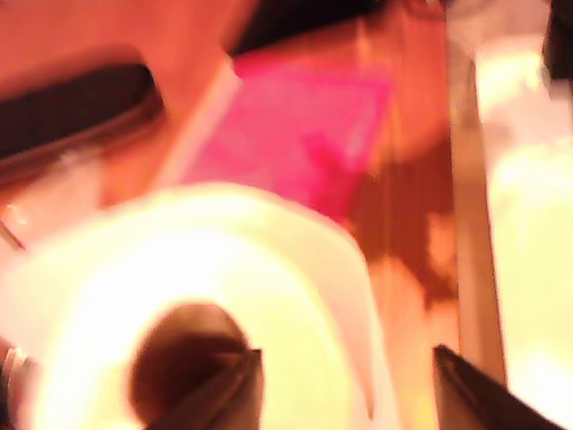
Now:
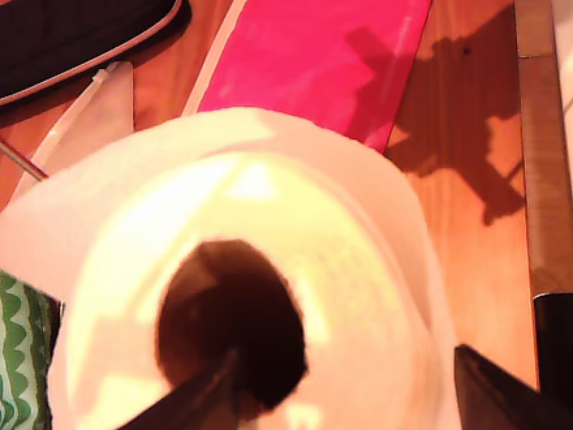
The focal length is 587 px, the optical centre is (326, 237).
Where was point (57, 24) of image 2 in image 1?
[44, 122]
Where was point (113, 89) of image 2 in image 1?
[88, 182]
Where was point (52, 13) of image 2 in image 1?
[40, 113]
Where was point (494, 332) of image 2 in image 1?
[428, 412]
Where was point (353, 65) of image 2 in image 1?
[310, 174]
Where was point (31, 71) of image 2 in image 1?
[12, 160]
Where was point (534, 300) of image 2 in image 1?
hidden
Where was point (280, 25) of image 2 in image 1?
[248, 137]
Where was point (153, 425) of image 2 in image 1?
on the gripper
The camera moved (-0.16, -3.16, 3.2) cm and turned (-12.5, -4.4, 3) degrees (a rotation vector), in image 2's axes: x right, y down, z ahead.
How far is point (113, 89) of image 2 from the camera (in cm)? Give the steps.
Same point in image 1: (88, 182)
Lens distortion: small
With the camera's turn undone = (88, 182) rotated by (12.5, 4.4, -3) degrees = (124, 63)
Disparity in y = 63 - 89 = -26 px
Pixels from centre = 63 - 237 = -174 px
Depth = (focal length × move down - pixels from centre × move ahead) / disparity = (587 × (-3.16) - (-174) × 3.2) / (-26) = (-1854.92 - (-556.8)) / (-26) = -1298.12 / (-26) = 49.9 cm
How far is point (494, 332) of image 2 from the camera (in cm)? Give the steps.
Same point in image 1: (428, 412)
Lens distortion: small
With the camera's turn undone = (428, 412) rotated by (12.5, 4.4, -3) degrees = (476, 274)
Disparity in y = 274 - 332 = -58 px
Pixels from centre = 274 - 237 = 37 px
Depth = (focal length × move down - pixels from centre × move ahead) / disparity = (587 × (-3.16) - 37 × 3.2) / (-58) = (-1854.92 - 118.4) / (-58) = -1973.32 / (-58) = 34.0 cm
